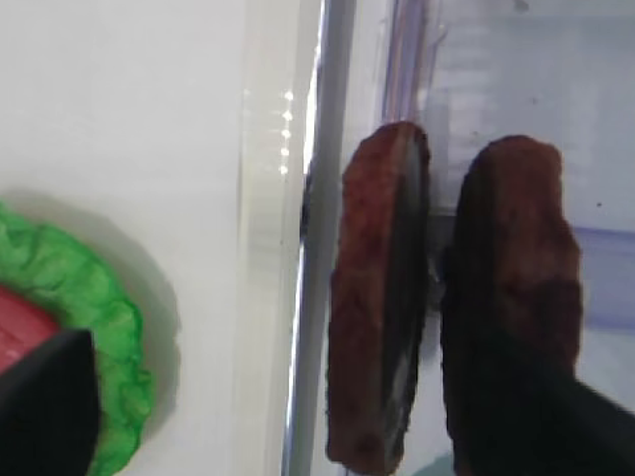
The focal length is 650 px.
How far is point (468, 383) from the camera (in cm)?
11.9
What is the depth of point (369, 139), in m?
0.157
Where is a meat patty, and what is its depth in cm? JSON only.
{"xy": [379, 281], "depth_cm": 13.6}
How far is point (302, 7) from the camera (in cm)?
20.9
